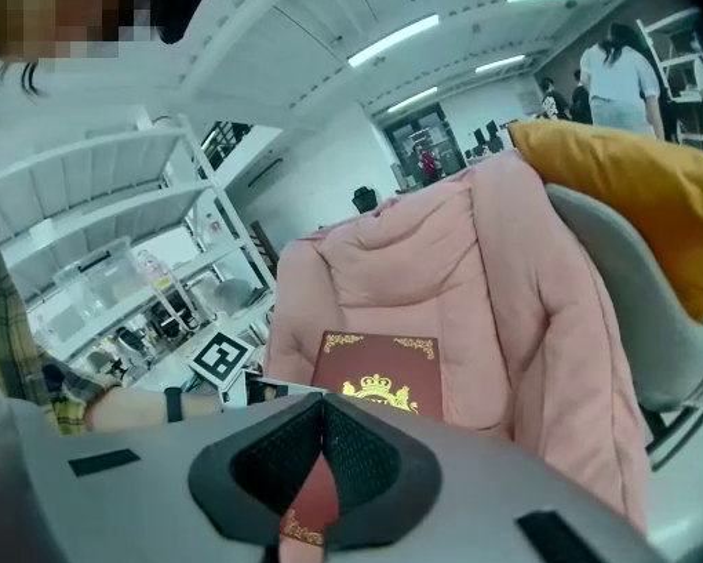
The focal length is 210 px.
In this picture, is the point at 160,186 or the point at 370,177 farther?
the point at 370,177

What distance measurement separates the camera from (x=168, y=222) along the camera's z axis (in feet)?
3.713

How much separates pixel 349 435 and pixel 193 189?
1.352 metres

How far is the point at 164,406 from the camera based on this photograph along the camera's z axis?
0.176 metres

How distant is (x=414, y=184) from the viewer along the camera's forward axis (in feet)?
14.193

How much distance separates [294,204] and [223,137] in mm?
2185

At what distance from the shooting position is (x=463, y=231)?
1.291 feet

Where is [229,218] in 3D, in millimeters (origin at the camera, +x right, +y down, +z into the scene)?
(-738, -392, 1115)

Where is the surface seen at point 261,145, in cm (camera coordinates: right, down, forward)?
(-159.9, -253.6, 322.9)

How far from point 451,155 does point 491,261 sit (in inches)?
212.07

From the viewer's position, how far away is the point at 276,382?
22.5 centimetres

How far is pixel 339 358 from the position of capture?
0.283 meters

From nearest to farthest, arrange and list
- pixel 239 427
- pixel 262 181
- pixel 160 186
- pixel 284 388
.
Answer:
pixel 239 427 < pixel 284 388 < pixel 160 186 < pixel 262 181

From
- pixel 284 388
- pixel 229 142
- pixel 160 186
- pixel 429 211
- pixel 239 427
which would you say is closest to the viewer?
pixel 239 427

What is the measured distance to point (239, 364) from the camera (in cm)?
21.3

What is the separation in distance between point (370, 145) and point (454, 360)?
14.775ft

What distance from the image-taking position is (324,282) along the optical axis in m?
0.523

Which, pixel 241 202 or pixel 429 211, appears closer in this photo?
pixel 429 211

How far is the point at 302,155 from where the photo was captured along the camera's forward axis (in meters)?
4.118

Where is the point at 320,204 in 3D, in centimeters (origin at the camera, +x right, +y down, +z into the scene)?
(-68.6, -176.0, 458.0)

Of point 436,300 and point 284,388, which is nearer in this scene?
point 284,388

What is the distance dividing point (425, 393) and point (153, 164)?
1.871 metres

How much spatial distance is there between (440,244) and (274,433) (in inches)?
16.46
